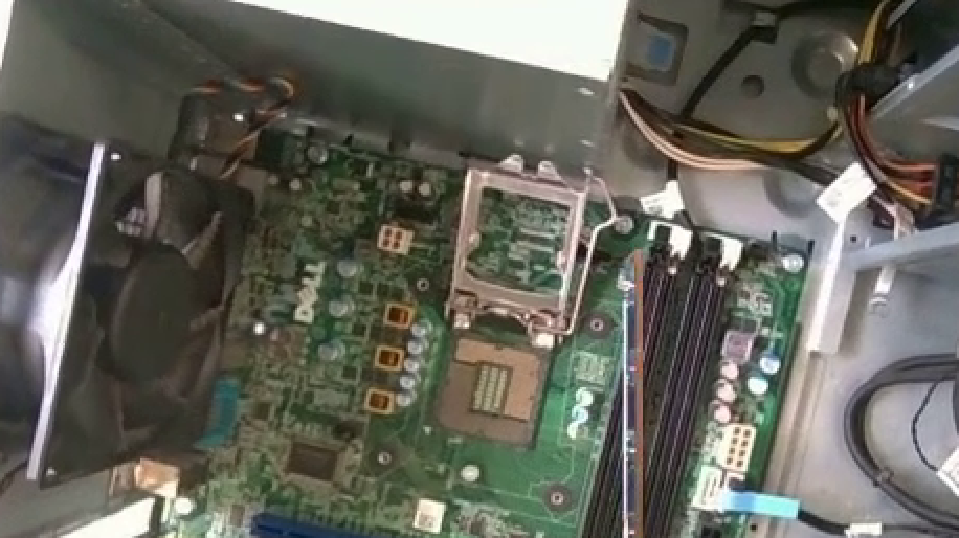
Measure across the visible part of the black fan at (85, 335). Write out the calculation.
Physical size ≈ 8.6 cm
Endpoints: (54, 480), (124, 157)
Apparent size = √((124 − 54)² + (480 − 157)²) = 330 px
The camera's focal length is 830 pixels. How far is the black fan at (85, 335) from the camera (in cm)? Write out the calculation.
Depth = focal length × physical size ÷ apparent size = 830 × 8.6 ÷ 330 = 21.6 cm
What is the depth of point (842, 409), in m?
0.363
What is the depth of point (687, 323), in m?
0.341
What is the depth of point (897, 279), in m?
0.358
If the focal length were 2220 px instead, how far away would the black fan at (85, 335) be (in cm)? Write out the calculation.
Depth = focal length × physical size ÷ apparent size = 2220 × 8.6 ÷ 330 = 57.9 cm
